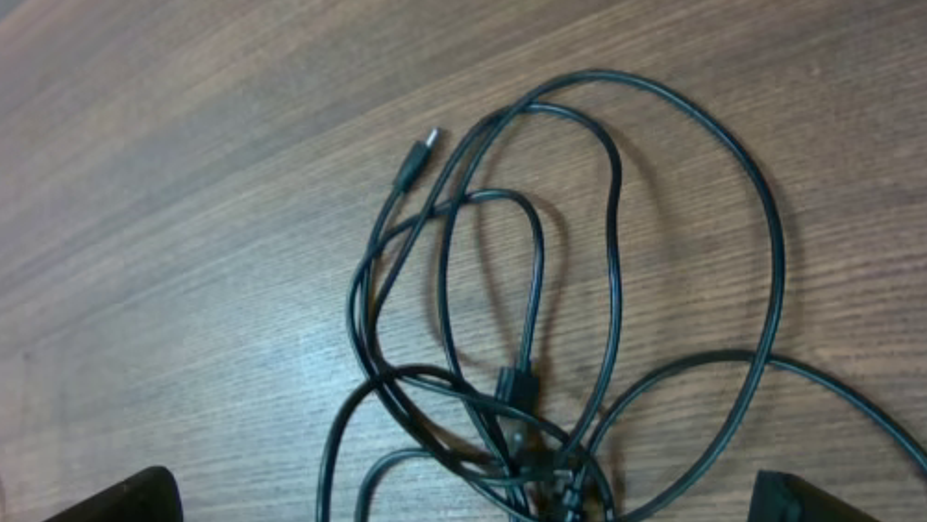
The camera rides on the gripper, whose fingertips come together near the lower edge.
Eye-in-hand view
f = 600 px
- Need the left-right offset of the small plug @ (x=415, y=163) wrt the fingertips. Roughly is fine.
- Roughly 1 inch to the left.
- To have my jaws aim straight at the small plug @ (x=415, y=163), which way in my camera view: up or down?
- Up, as the camera sees it.
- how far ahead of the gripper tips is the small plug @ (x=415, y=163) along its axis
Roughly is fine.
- 7 inches or so.
